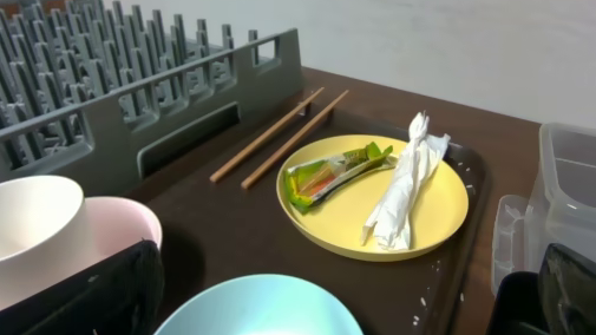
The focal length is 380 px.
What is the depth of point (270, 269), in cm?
30.2
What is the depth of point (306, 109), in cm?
54.6
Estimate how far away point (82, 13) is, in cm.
71.7
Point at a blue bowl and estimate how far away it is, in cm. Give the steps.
Pixel: (269, 303)
Edge pixels: (174, 312), (349, 312)
Size in the image = 349 − 174 = 175 px
Real size ≈ 10.0 cm
Distance = focal length × real size ÷ size in the image = 380 × 10.0 ÷ 175 = 21.7 cm
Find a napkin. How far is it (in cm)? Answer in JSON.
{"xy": [421, 156], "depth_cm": 40.6}
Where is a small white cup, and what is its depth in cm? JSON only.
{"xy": [44, 255], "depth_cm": 20.2}
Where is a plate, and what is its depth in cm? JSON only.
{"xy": [329, 225], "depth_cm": 34.3}
